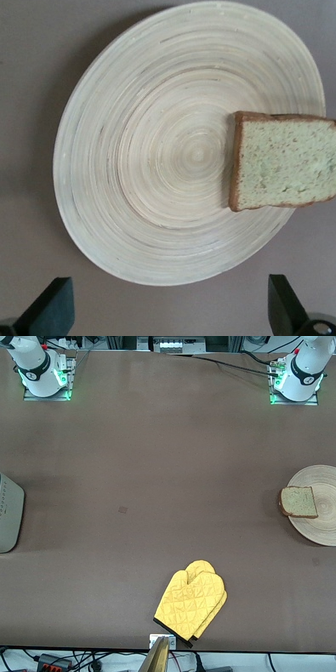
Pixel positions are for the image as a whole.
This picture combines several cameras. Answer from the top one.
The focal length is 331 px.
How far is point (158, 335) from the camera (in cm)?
45.2
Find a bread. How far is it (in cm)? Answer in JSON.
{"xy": [290, 161], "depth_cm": 37.2}
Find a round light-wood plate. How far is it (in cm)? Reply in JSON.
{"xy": [148, 162], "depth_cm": 33.6}
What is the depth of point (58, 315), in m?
0.134
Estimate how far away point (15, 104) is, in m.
0.270
